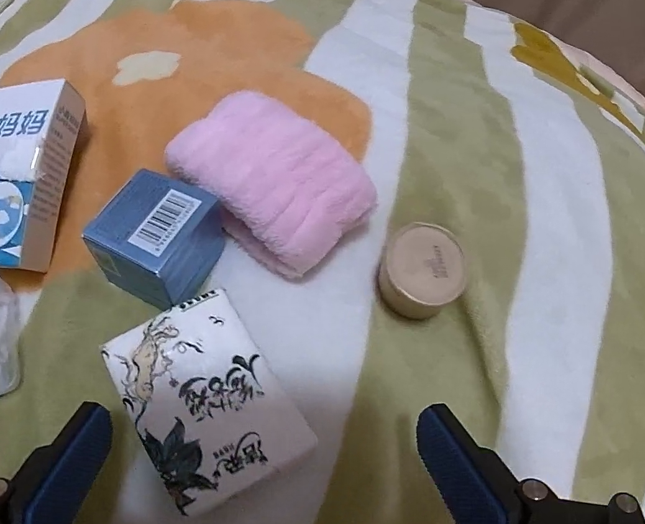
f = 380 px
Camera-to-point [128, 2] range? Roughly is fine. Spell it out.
Two hundred fifty-nine millimetres.

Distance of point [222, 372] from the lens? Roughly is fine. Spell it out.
One hundred eight millimetres.

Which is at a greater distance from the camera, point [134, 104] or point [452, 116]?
Point [452, 116].

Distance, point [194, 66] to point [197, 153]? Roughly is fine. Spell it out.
Ninety-nine millimetres.

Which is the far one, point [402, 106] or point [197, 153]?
Point [402, 106].

